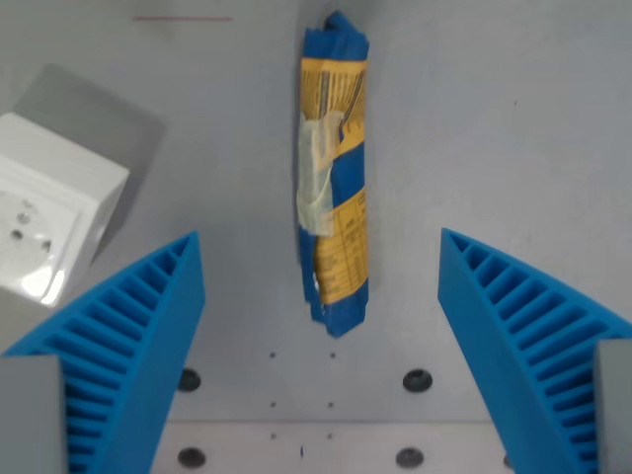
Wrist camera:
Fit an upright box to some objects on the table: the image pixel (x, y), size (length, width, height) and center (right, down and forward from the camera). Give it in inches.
1. blue and yellow packet: [335, 269], [6.0, 1.3, 1.5], [0.4, -1.0, 11.5] in

